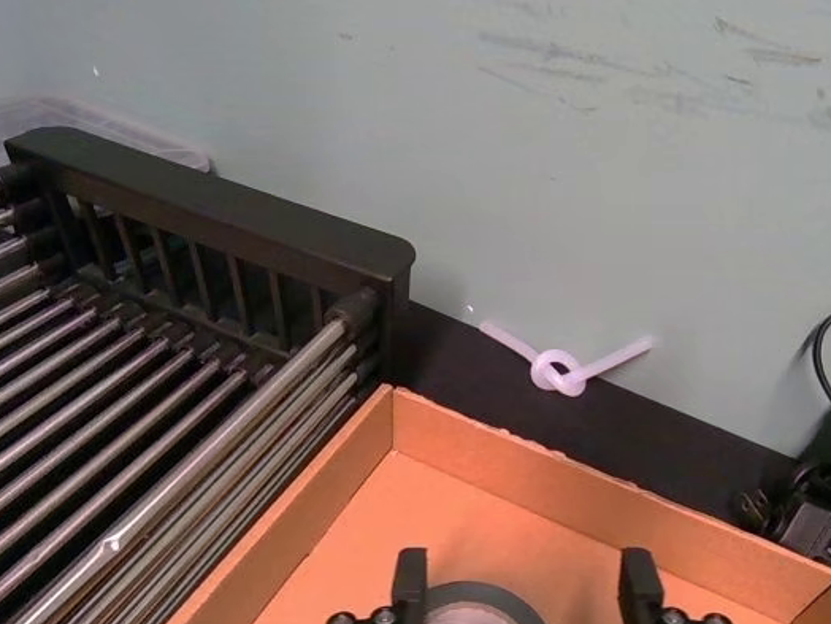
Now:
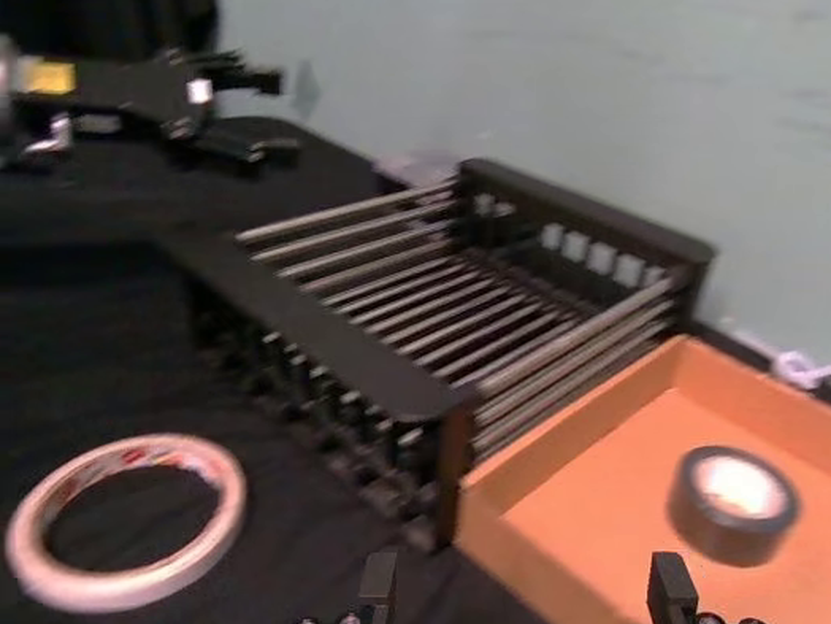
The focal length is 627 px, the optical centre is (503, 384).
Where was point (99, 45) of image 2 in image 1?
out of view
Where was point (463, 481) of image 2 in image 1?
out of view
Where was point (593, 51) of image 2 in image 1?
out of view
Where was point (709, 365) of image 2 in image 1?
[433, 420]
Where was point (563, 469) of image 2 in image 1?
out of view
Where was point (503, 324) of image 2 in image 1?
[129, 404]
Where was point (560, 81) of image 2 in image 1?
out of view
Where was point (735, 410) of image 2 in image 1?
[479, 472]
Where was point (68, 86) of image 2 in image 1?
out of view
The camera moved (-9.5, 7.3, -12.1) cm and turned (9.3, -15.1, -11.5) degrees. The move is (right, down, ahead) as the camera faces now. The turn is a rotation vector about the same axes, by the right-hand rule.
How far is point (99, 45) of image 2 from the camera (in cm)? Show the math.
Same point in image 1: out of view, so can't triangulate
Depth ≈ 91.9 cm
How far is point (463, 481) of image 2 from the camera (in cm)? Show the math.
Same point in image 1: out of view, so can't triangulate
Depth ≈ 26.9 cm
